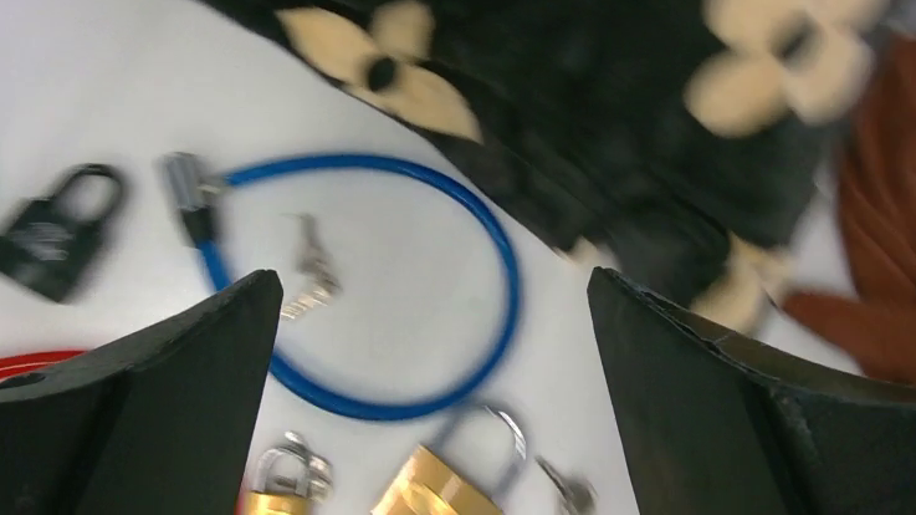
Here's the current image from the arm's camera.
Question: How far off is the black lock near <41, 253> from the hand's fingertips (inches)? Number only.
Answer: 11.5

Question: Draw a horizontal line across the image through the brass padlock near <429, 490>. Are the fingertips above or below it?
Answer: above

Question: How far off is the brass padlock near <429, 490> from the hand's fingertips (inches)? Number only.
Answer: 8.9

